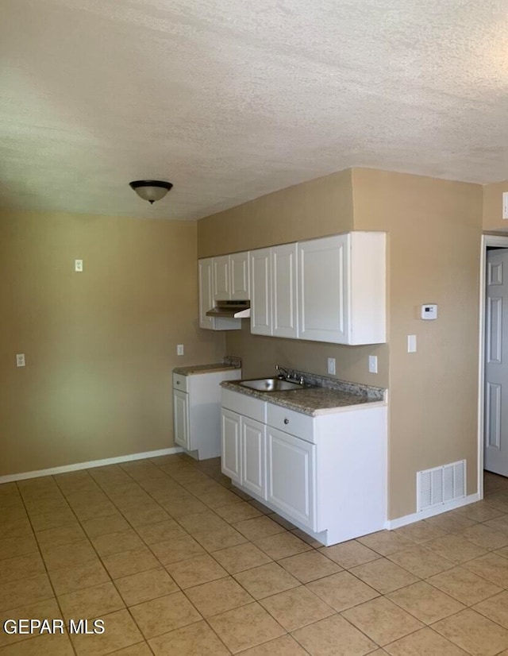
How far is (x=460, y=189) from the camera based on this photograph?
12.4 feet

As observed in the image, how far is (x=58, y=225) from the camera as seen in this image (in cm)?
482

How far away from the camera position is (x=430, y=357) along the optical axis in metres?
3.68

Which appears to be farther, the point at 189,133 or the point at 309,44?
the point at 189,133

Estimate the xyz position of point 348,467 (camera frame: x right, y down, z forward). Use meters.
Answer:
(0.62, 0.92, 3.37)

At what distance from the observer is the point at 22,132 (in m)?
2.57

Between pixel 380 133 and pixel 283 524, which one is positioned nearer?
pixel 380 133

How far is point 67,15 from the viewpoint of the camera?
5.00ft

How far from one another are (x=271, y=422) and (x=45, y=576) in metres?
1.72

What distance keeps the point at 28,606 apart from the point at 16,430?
228 centimetres

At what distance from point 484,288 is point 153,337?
3.20m

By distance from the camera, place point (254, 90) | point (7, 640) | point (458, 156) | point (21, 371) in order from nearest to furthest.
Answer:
point (254, 90), point (7, 640), point (458, 156), point (21, 371)

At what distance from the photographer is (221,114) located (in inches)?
92.3

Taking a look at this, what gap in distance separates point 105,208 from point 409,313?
113 inches

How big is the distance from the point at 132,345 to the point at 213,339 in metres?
0.92

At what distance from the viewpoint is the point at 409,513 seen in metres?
3.65

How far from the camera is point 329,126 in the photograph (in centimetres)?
251

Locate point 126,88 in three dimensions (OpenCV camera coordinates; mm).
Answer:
(-512, -962, 2041)

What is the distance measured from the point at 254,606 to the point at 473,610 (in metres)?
1.13

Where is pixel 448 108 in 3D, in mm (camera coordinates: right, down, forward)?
(873, -983, 2275)

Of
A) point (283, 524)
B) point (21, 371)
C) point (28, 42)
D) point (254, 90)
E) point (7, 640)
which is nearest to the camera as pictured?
point (28, 42)

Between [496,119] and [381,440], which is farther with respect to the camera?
[381,440]

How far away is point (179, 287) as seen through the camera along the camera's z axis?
18.0 ft
